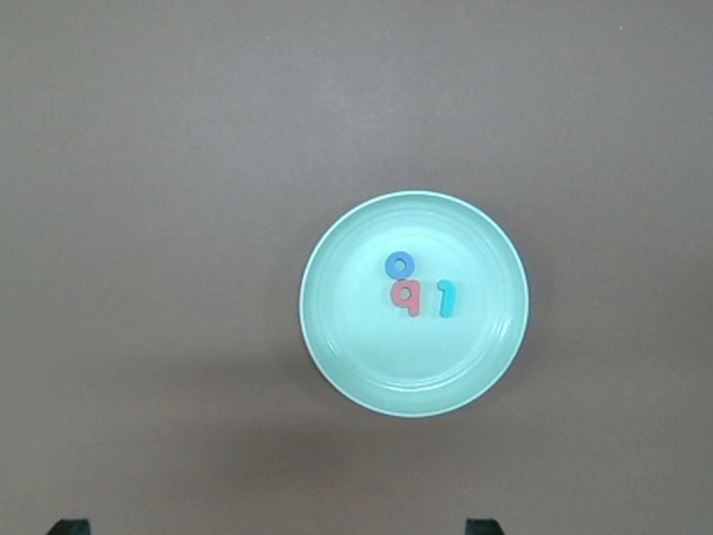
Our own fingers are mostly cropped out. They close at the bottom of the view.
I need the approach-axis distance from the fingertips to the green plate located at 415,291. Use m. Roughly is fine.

0.40

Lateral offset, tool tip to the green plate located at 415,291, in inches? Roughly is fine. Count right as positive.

+4

